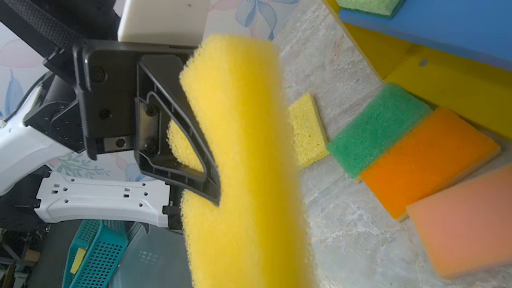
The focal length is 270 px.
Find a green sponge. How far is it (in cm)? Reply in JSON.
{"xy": [395, 111], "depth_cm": 34.9}
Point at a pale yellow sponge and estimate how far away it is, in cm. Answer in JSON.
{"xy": [305, 120], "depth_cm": 46.5}
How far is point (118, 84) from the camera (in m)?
0.146
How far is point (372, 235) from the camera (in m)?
0.340
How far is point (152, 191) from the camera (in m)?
0.435
